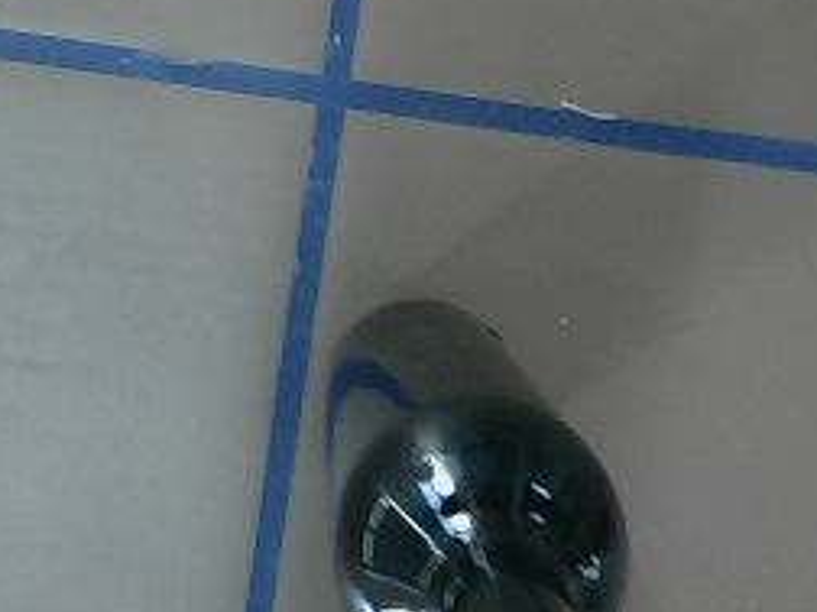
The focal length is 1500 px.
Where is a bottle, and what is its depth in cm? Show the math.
Pixel: (478, 510)
Endpoints: (340, 572), (625, 552)
Size in pixels = sqrt((625 - 340)^2 + (572 - 552)^2) = 286 px
Physical size: about 6.8 cm
Depth = focal length * physical size / size in pixels = 1500 * 6.8 / 286 = 35.7 cm
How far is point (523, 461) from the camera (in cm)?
35.0
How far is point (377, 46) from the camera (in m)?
0.50
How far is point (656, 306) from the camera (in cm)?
50.8
